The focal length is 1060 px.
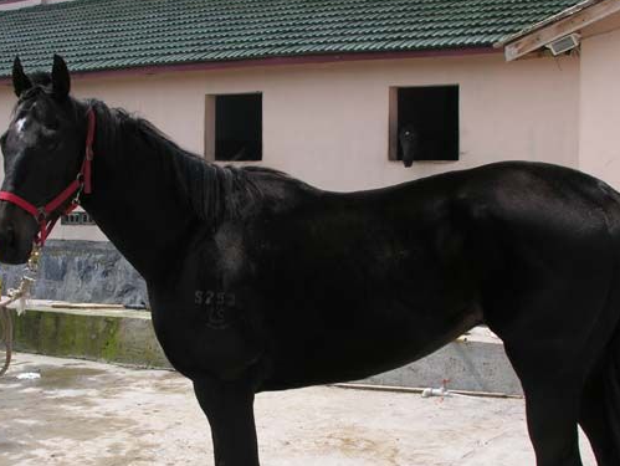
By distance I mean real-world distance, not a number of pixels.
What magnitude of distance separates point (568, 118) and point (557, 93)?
1.00ft

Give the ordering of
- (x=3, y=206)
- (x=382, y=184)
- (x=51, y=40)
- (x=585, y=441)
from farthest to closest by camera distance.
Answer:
(x=51, y=40) > (x=382, y=184) > (x=585, y=441) > (x=3, y=206)

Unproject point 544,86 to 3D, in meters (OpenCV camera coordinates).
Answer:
(2.49, -1.55, 11.63)

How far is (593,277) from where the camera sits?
3834 mm

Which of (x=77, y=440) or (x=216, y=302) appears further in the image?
(x=77, y=440)

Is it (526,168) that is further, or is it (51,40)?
(51,40)

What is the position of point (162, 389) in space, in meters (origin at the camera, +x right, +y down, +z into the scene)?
(-1.21, 1.28, 8.59)

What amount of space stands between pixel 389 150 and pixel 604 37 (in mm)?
4316

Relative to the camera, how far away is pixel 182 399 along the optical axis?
8175 mm

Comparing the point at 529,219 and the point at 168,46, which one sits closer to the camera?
the point at 529,219

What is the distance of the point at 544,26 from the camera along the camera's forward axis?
339 inches

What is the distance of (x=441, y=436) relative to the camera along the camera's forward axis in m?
6.95

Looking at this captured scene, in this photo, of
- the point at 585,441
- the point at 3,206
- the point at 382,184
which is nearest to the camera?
the point at 3,206

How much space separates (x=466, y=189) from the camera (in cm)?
397

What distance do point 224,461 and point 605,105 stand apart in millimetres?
5478

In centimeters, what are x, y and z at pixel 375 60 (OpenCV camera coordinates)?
(75, -197, 1239)

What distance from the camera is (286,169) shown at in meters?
13.2

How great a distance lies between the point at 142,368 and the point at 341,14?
5803mm

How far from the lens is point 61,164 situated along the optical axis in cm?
382

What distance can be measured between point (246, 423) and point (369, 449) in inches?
110

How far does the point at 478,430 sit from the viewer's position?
7.12 m

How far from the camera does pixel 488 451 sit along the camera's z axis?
6.53 metres

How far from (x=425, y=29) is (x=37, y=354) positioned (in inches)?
220
